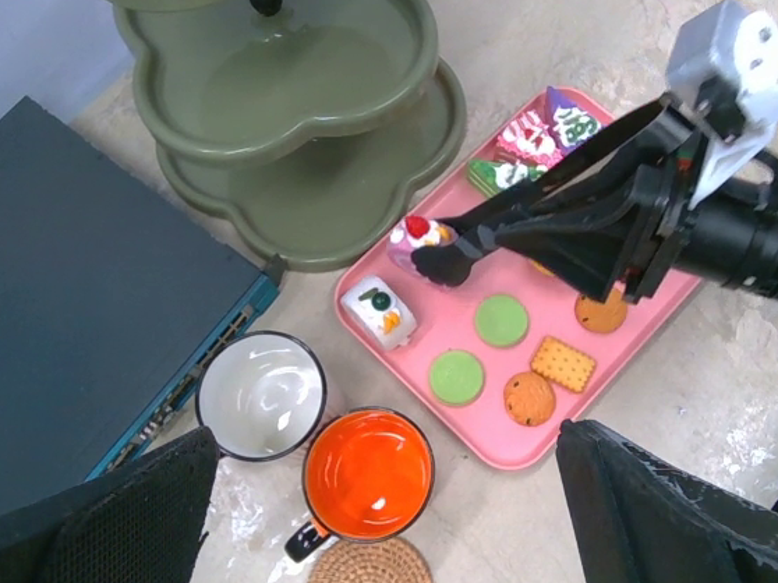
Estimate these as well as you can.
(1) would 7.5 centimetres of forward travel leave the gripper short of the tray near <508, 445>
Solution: yes
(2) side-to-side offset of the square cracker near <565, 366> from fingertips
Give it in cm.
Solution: right 11.9 centimetres
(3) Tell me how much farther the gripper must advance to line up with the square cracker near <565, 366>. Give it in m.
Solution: around 0.227 metres
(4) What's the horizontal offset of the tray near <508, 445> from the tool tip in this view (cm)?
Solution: right 7.2 centimetres
